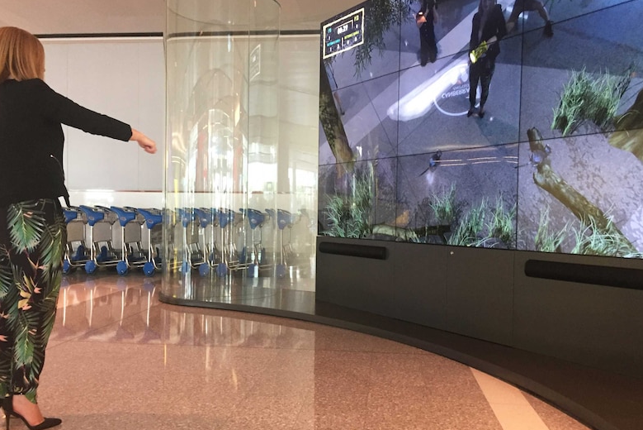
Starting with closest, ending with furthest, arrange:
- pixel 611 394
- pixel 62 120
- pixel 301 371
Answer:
1. pixel 62 120
2. pixel 611 394
3. pixel 301 371

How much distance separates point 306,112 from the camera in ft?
28.4

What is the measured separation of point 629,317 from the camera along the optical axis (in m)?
2.47

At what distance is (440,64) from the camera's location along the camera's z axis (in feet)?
11.9

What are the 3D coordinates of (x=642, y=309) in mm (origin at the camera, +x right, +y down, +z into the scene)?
(1645, 484, 2416)

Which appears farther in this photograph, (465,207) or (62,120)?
(465,207)

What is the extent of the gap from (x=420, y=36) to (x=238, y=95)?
6.57 ft

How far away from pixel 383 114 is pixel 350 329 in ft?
6.09

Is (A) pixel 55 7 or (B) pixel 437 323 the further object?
(A) pixel 55 7

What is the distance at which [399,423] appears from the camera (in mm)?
2080

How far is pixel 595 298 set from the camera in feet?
8.53

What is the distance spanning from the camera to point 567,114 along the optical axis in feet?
9.20

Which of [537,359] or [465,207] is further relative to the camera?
[465,207]

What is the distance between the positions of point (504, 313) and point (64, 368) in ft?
8.99

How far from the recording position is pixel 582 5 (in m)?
2.75

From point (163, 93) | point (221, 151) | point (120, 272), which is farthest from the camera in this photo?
point (163, 93)

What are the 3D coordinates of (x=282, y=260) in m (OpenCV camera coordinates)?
(-0.60, 0.71, 7.26)

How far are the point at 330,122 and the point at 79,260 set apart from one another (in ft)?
16.6

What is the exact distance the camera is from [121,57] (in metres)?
9.52

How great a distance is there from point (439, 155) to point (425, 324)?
4.27 feet

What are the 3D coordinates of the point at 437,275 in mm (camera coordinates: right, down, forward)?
(870, 454, 3503)

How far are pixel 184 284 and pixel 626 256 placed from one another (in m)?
3.82

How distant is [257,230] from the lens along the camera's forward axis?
5.34 m
